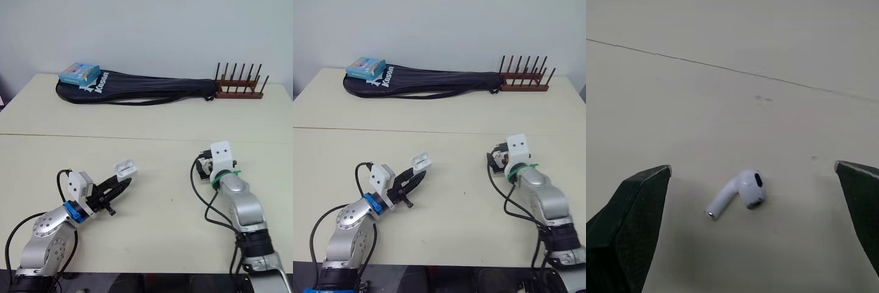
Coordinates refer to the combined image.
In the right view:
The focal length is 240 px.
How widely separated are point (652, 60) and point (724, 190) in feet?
0.42

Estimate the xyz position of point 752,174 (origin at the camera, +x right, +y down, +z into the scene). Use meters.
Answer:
(0.011, 0.015, 0.128)

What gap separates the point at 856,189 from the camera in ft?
0.28

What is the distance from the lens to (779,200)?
0.427ft

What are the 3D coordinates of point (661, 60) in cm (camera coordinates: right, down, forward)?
(-5.8, -7.0, 19.2)

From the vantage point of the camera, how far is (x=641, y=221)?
0.229 feet

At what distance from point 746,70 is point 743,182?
0.10 m

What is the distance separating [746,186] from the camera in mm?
124

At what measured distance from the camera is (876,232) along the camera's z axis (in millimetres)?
73

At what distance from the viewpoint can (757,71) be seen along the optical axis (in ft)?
0.62

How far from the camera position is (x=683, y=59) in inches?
7.63

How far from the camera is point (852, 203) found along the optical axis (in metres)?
0.09

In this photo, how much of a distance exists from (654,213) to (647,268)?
0.055 ft

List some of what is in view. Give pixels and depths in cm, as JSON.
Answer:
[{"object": "table", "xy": [721, 72], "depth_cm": 18.6}]

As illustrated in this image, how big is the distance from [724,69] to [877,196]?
14.8 centimetres
